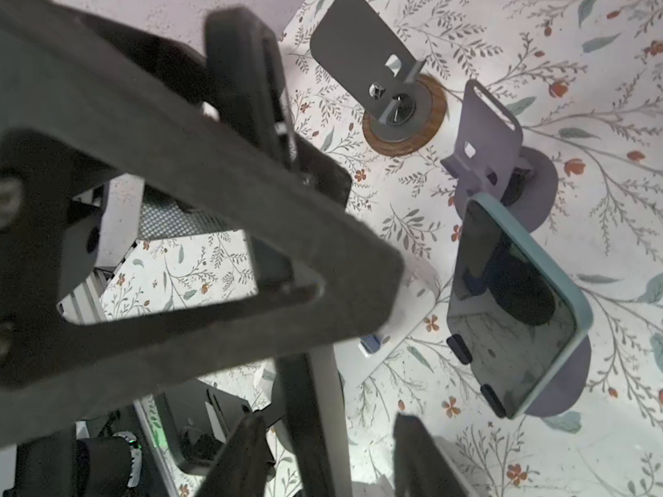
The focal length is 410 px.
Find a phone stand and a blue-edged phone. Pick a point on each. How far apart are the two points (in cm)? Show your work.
Phone stand: pixel (360, 51), depth ≈ 36.8 cm
Blue-edged phone: pixel (518, 310), depth ≈ 19.1 cm
Offset across the image ≈ 18.6 cm
Depth offset = 36.8 − 19.1 = 17.7 cm
Straight-line distance = √(offset across the image² + depth offset²) = √(18.6² + 17.7²) = 25.7 cm
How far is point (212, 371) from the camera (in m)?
0.071
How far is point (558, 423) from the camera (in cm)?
28.9
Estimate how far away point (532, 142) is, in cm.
36.6
